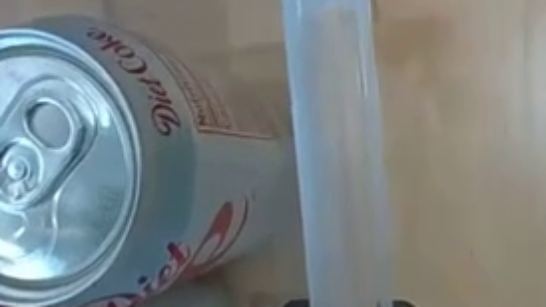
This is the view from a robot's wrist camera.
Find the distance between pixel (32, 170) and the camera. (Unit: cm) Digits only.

13.6

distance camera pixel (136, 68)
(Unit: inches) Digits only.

5.6

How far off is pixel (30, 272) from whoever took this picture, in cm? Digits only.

13.6

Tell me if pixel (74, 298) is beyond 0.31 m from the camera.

No

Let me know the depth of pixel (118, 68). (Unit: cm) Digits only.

13.6

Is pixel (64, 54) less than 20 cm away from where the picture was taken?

Yes

